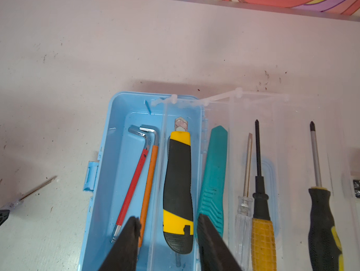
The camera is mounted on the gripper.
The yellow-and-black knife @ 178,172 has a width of 1.4 inches.
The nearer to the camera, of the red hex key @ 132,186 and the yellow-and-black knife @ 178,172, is the yellow-and-black knife.
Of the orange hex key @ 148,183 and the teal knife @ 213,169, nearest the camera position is the teal knife.
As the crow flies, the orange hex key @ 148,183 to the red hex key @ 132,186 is 1.1 inches.
